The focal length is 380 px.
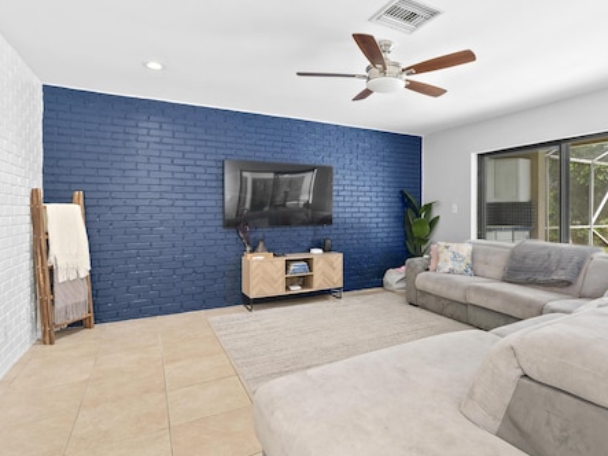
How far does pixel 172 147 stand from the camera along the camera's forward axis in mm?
4521

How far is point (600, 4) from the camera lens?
1994mm

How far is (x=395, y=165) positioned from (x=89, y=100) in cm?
401

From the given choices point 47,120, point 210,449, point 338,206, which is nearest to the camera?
point 210,449

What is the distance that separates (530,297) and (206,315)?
3382mm

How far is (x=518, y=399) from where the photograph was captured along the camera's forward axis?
3.40 ft

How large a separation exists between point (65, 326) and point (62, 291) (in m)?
0.33

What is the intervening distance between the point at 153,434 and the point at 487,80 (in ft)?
12.3

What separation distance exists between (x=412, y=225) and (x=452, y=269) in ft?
5.05

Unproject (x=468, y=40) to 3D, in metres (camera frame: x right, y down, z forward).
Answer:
(1.22, -1.38, 2.56)

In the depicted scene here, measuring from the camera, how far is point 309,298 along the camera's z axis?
5083 mm

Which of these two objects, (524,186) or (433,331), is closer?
(433,331)

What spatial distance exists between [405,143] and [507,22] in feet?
11.9

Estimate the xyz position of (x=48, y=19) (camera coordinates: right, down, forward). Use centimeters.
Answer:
(-166, -139, 272)

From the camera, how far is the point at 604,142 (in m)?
3.59

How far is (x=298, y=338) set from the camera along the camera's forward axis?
350cm

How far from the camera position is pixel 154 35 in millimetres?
2828

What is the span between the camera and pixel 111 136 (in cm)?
430

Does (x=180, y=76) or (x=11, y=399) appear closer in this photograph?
(x=11, y=399)

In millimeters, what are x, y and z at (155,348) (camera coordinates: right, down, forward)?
(-1234, 1025, 3487)

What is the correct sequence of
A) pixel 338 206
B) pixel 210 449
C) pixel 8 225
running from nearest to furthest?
1. pixel 210 449
2. pixel 8 225
3. pixel 338 206

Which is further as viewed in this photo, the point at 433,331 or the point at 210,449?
the point at 433,331

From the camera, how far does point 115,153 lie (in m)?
4.32
